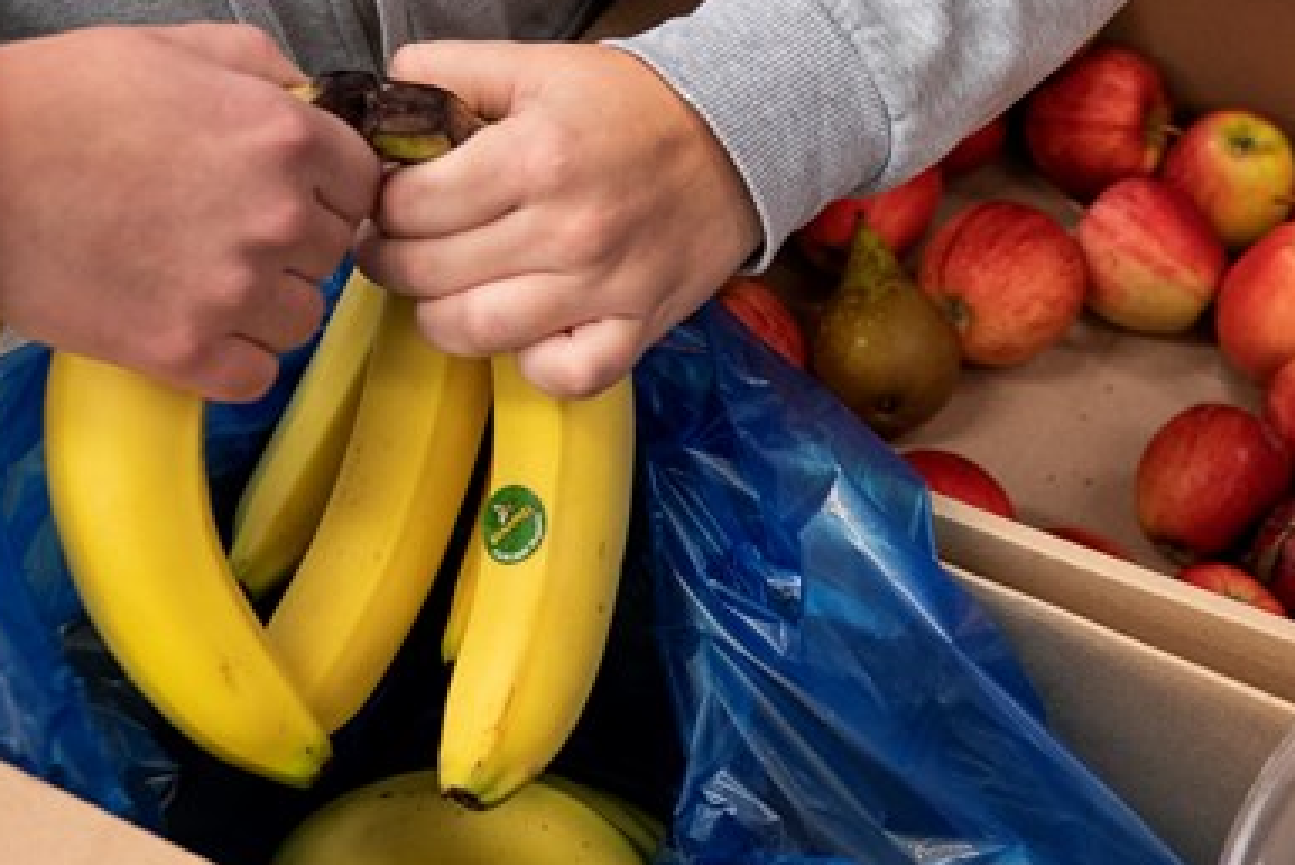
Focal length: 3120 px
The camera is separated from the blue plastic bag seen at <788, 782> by 92 centimeters.
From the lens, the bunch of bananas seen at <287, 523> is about 90 centimeters away.
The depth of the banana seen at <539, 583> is 86 centimeters.
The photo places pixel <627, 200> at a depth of 84 centimeters.
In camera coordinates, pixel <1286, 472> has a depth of 113 centimeters.
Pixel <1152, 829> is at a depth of 96 centimeters.
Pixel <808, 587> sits 90 centimeters from the camera.
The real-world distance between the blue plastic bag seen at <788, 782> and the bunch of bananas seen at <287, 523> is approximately 16 centimeters.
